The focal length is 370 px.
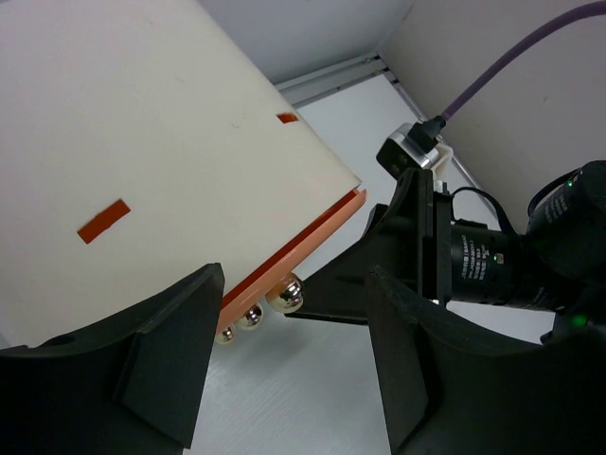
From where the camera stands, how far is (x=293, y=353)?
0.410 metres

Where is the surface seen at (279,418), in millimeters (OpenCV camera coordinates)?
(-27, 196, 379)

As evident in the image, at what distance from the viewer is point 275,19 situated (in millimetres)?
456

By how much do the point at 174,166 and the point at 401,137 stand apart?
0.188 m

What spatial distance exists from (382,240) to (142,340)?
0.179m

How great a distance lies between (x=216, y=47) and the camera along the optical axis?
0.664ft

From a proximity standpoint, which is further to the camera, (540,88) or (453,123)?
(453,123)

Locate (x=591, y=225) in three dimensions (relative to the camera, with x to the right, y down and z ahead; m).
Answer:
(0.162, -0.002, 0.209)

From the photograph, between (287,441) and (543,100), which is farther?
(543,100)

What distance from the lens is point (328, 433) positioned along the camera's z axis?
0.393 m

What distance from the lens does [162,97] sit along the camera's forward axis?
17.9 centimetres

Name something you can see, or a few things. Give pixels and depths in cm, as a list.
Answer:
- cream box [143,124]: 17.2 cm

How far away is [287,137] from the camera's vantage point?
197 millimetres

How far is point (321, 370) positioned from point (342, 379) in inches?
1.12

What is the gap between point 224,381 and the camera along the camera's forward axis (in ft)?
1.215

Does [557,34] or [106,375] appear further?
[557,34]

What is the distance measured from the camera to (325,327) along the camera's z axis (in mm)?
438

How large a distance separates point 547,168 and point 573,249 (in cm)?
51.3
